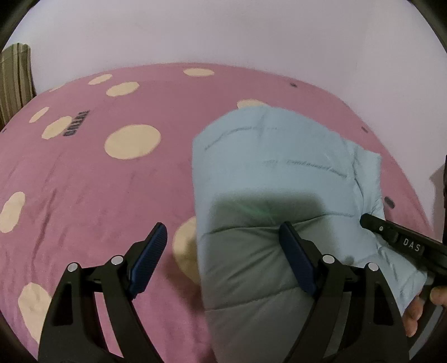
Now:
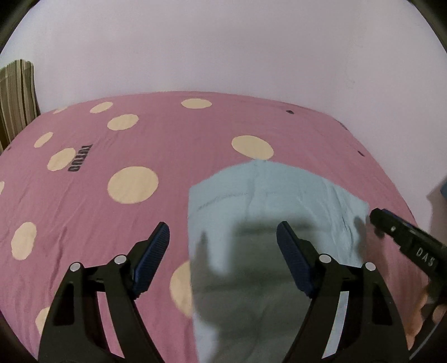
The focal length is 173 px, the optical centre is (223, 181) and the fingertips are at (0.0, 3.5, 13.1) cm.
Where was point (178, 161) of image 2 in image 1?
[181, 119]
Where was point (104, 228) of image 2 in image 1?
[97, 187]
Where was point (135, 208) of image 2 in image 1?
[134, 164]
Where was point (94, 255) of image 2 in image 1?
[84, 216]
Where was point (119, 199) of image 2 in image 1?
[116, 155]
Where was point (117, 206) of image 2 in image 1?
[113, 162]
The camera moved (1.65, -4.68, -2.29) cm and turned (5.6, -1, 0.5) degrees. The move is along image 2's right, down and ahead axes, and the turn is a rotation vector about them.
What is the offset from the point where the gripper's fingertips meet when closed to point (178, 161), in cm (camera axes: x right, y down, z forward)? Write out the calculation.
In image 1: (181, 119)
Lens distortion: too large to triangulate
Depth ≈ 34.8 cm
Right of the camera ≈ -9.4 cm
Down from the camera ≈ -4.2 cm
From the fingertips = (right, down, depth) - fingertips = (-9.4, -4.2, 34.8) - (0.0, 3.5, 13.1) = (-9.4, -7.7, 21.7) cm
If I closed now, would that point be between the fingertips? no
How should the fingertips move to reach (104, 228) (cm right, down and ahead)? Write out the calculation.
In image 1: (97, 187)
Lens distortion: too large to triangulate
Depth ≈ 22.0 cm
Right of the camera ≈ -19.1 cm
Down from the camera ≈ 7.5 cm
From the fingertips = (right, down, depth) - fingertips = (-19.1, 7.5, 22.0) - (0.0, 3.5, 13.1) = (-19.1, 4.0, 8.9) cm
If I closed now, would that point be between the fingertips? no
